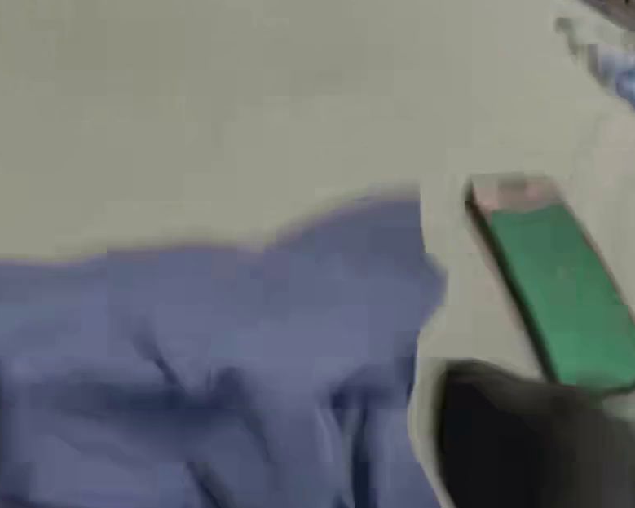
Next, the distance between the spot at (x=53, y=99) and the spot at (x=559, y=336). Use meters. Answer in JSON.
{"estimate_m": 0.41}
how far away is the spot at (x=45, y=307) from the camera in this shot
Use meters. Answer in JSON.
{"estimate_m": 0.20}
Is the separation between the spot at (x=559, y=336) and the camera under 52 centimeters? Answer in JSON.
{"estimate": true}
